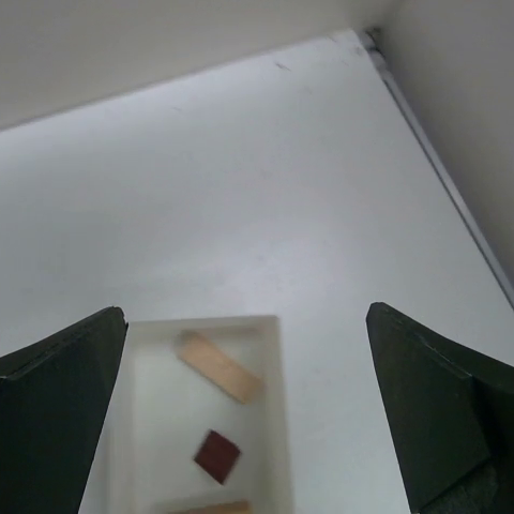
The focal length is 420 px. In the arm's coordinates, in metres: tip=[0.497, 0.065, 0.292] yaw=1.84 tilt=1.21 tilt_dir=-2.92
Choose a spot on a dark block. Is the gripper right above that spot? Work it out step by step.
Dark block: pixel (218, 454)
Spot straight below the gripper: (221, 373)
Gap right in the picture ≈ -0.001 m
Gap up in the picture ≈ -0.070 m
Picture right, in the arm's axes = (cos(yaw), sin(yaw)) = (cos(1.84), sin(1.84)) = (-0.266, 0.964)
Picture up, in the arm's axes = (-sin(yaw), cos(yaw)) = (-0.964, -0.266)
Move = gap right * picture right + gap up * picture up = -0.001 * (-0.266, 0.964) + (-0.070) * (-0.964, -0.266) = (0.068, 0.018) m
Goal = tip + move = (0.497, 0.065) + (0.068, 0.018) = (0.565, 0.083) m
Distance to move = sqrt(0.068^2 + 0.018^2) = 0.070 m
Lined up (within 0.02 m)? 0.070 >= 0.02, so no
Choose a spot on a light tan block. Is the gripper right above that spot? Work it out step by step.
Light tan block: pixel (199, 352)
Spot straight below the gripper: (221, 373)
Gap right in the picture ≈ -0.021 m
Gap up in the picture ≈ 0.018 m
Picture right, in the arm's axes = (cos(yaw), sin(yaw)) = (cos(1.84), sin(1.84)) = (-0.266, 0.964)
Picture up, in the arm's axes = (-sin(yaw), cos(yaw)) = (-0.964, -0.266)
Move = gap right * picture right + gap up * picture up = -0.021 * (-0.266, 0.964) + 0.018 * (-0.964, -0.266) = (-0.012, -0.025) m
Goal = tip + move = (0.497, 0.065) + (-0.012, -0.025) = (0.485, 0.040) m
Distance to move = sqrt((-0.012)^2 + (-0.025)^2) = 0.028 m
Lined up (within 0.02 m)? 0.028 >= 0.02, so no
